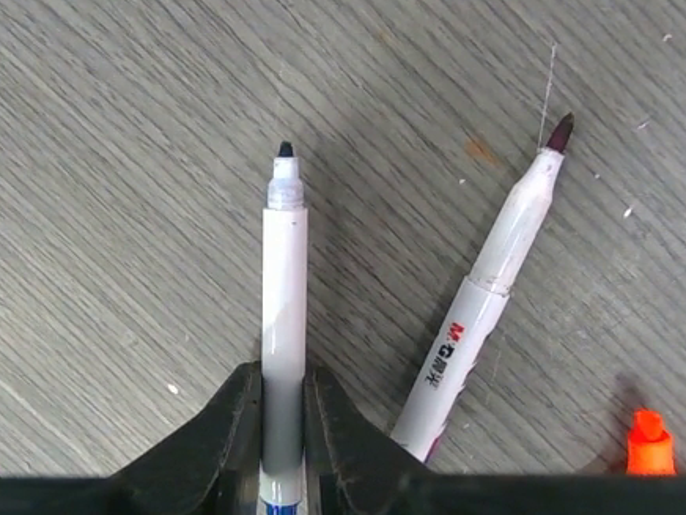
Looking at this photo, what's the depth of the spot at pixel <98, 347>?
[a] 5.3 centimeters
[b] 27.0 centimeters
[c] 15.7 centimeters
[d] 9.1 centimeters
c
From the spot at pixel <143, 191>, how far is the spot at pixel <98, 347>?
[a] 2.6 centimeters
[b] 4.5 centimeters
b
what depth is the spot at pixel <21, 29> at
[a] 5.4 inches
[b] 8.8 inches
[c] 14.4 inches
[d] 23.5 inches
a
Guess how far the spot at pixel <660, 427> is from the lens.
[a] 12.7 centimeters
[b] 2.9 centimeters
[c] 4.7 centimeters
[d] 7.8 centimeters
a
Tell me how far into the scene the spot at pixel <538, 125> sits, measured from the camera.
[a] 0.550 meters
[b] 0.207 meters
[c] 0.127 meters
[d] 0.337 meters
c
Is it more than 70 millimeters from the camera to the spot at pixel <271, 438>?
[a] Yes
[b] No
a
